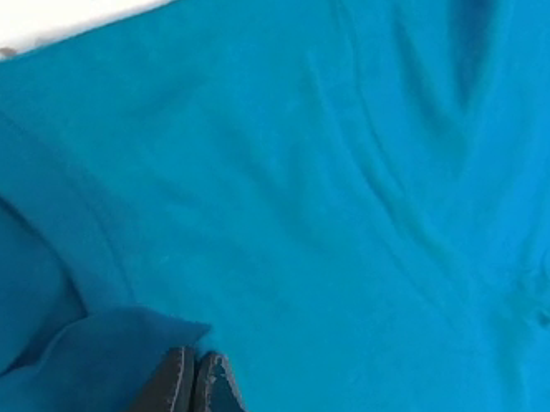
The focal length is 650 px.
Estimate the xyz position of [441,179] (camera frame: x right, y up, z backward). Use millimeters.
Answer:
(67, 10, -266)

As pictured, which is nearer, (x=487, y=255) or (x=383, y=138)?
(x=383, y=138)

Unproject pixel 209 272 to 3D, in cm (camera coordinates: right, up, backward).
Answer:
(-2.2, -2.2, -21.3)

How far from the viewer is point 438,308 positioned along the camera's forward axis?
0.907 ft

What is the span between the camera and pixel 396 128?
0.25 m

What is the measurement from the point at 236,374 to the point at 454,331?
0.11m

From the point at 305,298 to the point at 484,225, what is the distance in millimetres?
96

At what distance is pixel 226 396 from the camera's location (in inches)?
4.28

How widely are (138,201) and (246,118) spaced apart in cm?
4.6

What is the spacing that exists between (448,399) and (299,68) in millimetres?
164

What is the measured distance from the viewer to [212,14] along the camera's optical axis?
20.2cm

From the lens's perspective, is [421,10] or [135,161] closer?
[135,161]

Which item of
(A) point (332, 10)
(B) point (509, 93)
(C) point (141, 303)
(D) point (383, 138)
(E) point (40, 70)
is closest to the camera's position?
(E) point (40, 70)

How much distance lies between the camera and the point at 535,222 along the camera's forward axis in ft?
1.00

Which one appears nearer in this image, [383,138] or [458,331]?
[383,138]

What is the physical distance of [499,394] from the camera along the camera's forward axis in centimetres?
30.9

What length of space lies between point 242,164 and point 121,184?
4.4 cm

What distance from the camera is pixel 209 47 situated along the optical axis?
20.3 centimetres

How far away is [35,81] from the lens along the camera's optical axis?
17.3 centimetres

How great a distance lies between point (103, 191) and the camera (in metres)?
0.18

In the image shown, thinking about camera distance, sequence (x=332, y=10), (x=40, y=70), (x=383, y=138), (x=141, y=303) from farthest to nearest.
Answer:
1. (x=383, y=138)
2. (x=332, y=10)
3. (x=141, y=303)
4. (x=40, y=70)

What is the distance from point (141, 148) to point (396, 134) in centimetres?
10.4

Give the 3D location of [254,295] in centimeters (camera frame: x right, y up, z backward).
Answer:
(-0.7, -3.1, -22.4)
